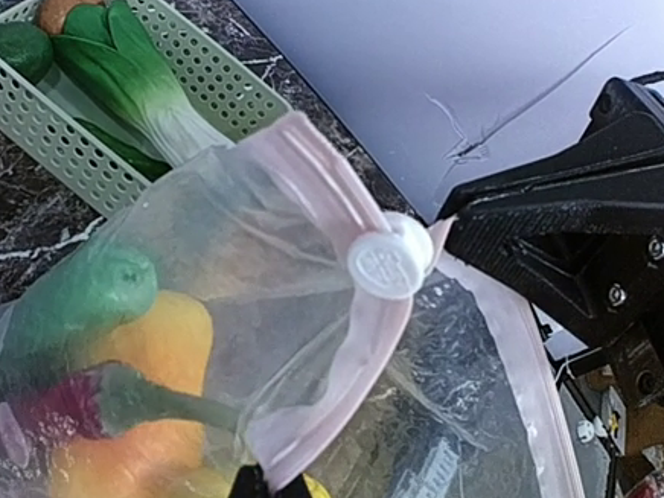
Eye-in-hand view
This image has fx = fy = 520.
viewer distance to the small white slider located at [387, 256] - 10.3 centimeters.
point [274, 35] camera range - 78.6 centimeters.
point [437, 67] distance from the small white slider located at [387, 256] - 67.3 centimeters.
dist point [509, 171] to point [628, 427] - 349.1 centimeters.
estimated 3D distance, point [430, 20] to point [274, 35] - 25.6 centimeters.
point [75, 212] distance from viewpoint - 40.3 centimeters.
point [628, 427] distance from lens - 285.4 centimeters.
